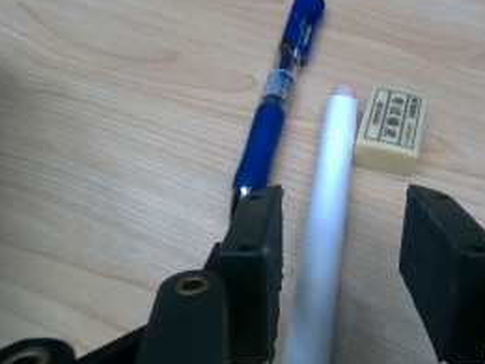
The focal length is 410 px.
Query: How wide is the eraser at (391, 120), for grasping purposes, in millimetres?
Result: 21 mm
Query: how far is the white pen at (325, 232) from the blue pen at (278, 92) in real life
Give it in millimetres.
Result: 64 mm
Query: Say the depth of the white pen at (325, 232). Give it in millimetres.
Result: 127 mm
